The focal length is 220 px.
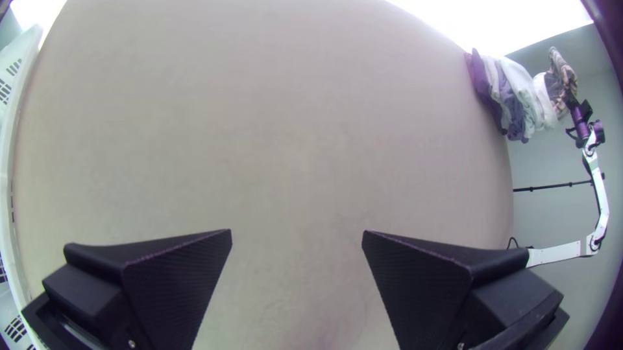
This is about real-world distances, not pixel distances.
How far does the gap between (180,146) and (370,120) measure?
21.8 cm

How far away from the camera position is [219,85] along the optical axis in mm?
200

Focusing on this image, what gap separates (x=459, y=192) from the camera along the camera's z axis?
335mm

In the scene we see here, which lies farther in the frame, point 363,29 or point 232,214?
point 363,29

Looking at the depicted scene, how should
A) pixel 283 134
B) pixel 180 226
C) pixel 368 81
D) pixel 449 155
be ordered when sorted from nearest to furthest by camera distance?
pixel 180 226 < pixel 283 134 < pixel 368 81 < pixel 449 155

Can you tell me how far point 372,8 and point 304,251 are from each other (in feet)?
1.398

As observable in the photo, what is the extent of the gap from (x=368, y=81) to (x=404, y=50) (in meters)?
0.149

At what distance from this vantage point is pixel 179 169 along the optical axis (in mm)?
180

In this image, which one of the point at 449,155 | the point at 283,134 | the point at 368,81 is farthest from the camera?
the point at 449,155

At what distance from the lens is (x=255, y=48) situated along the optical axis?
0.712 feet

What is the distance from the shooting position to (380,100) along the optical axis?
276mm

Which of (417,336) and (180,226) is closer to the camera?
(417,336)

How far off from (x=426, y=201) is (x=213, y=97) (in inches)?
12.14

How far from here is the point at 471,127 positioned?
39.2cm

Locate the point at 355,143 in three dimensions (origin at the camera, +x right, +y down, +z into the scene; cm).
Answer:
(6.9, -4.1, 25.0)

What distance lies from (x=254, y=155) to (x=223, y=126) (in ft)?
0.132

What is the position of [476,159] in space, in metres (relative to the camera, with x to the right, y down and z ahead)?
(0.411, -0.046, 0.385)

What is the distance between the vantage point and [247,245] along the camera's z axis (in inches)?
7.68

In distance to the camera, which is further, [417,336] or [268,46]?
[268,46]

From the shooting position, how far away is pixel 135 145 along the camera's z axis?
0.165 m

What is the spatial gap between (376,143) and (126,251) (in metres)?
0.269

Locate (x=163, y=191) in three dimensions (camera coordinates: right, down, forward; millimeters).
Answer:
(-116, 11, 173)

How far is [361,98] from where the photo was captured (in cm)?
26.3
